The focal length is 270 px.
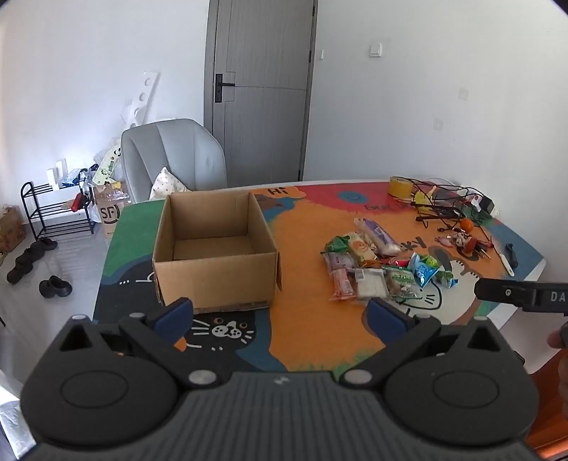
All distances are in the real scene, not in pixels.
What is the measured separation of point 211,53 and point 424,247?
76.43 inches

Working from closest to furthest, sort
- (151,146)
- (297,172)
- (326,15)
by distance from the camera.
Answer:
(151,146), (326,15), (297,172)

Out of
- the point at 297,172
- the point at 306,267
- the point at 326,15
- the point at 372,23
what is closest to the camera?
the point at 306,267

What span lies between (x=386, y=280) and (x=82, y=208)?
6.946 ft

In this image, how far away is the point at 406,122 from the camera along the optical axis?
1.169 meters

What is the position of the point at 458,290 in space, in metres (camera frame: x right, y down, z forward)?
(0.338, 0.113, 0.425)

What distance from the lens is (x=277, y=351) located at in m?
0.310

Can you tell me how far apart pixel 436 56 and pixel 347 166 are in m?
0.978

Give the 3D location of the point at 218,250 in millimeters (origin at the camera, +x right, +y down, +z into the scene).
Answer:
(-119, 36, 477)

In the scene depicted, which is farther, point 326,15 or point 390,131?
point 326,15

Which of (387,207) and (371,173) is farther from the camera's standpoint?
(371,173)

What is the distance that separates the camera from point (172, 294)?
310 millimetres

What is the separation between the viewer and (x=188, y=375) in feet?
0.186

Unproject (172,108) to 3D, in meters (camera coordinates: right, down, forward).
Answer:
(-0.837, -0.924, 1.733)

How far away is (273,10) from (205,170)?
159.2cm

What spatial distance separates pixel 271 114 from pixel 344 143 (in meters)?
0.711

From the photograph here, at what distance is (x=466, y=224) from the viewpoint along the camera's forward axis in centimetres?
63.0

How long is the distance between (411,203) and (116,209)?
1.803 metres

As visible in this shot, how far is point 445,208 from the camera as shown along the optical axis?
741 mm

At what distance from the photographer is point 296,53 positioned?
1.843 meters

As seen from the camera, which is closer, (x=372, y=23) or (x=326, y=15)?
(x=372, y=23)

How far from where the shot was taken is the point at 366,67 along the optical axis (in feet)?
4.409

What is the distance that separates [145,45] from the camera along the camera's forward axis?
54.73 inches
